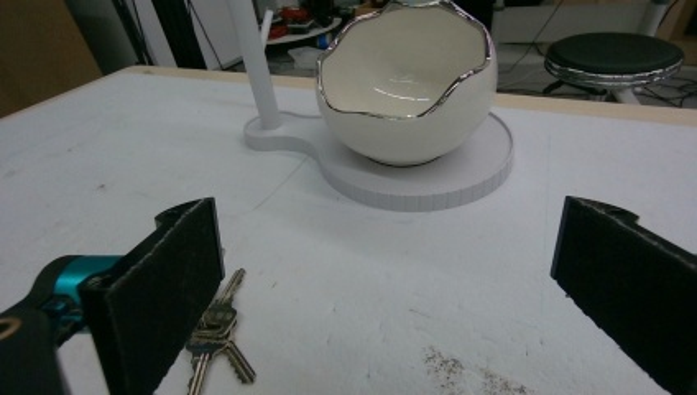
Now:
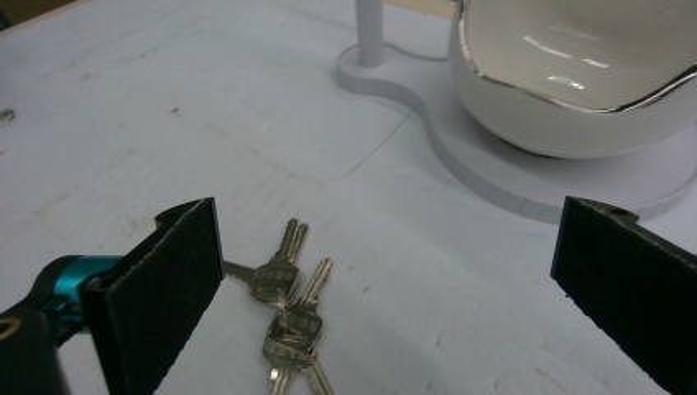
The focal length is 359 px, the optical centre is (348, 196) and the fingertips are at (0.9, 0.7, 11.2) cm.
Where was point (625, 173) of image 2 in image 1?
[461, 163]
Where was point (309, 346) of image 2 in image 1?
[225, 330]
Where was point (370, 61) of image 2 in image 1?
[270, 125]
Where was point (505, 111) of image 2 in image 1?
[357, 131]
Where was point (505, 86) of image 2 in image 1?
[349, 113]
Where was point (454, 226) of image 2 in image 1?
[343, 227]
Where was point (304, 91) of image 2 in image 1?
[218, 155]
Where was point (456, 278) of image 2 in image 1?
[346, 262]
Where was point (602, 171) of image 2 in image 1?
[446, 166]
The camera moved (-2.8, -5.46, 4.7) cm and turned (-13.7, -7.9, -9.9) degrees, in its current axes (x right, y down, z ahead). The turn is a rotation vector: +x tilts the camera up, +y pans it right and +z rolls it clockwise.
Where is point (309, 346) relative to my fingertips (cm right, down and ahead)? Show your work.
Same point in image 1: (225, 330)
Lens distortion: small
Without the rotation = (225, 330) rotated by (13.7, 7.9, 9.9) degrees = (271, 219)
Parallax in y = 219 - 346 = -127 px
Pixels from centre = 219 - 196 = 23 px
Depth = (focal length * move down - pixels from centre * move ahead) / parallax = (359 * (-5.46) - 23 * 4.7) / (-127) = (-1960.14 - 108.1) / (-127) = -2068.24 / (-127) = 16.3 cm
Right of the camera = (x - centre x) * depth / focal length = (309 - 348) * 16.3 / 359 = -1.8 cm
Down from the camera = (y - centre y) * depth / focal length = (346 - 196) * 16.3 / 359 = 6.8 cm
Offset = (right, down, depth) - fingertips = (-1.8, 6.8, 16.3) - (0.9, 0.7, 11.2) = (-2.7, 6.1, 5.1) cm
Between the fingers? no
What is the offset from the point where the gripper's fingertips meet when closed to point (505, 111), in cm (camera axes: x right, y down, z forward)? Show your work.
Same point in image 1: (357, 131)
Lens distortion: small
Without the rotation = (357, 131) rotated by (13.7, 7.9, 9.9) degrees = (430, 42)
Parallax in x = 430 - 505 = -75 px
Pixels from centre = 430 - 348 = 82 px
Depth = (focal length * move right - pixels from centre * move ahead) / parallax = (359 * (-2.8) - 82 * 4.7) / (-75) = (-1005.2 - 385.4) / (-75) = -1390.6 / (-75) = 18.5 cm
Right of the camera = (x - centre x) * depth / focal length = (505 - 348) * 18.5 / 359 = 8.1 cm
Down from the camera = (y - centre y) * depth / focal length = (111 - 196) * 18.5 / 359 = -4.4 cm
Offset = (right, down, depth) - fingertips = (8.1, -4.4, 18.5) - (0.9, 0.7, 11.2) = (7.2, -5.1, 7.3) cm
Between the fingers? no
